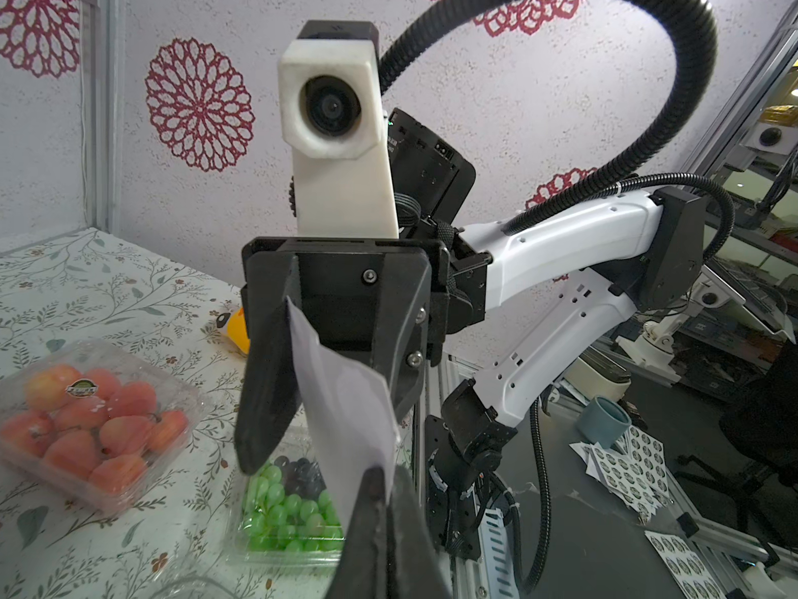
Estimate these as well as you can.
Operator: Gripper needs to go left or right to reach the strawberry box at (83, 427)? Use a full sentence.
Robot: Relative to the end effector, the strawberry box at (83, 427) falls on the left.
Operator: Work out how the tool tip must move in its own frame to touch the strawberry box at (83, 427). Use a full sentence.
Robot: The TCP reaches the strawberry box at (83, 427) after a tool-frame translation of 291 mm left, 164 mm down and 169 mm forward.
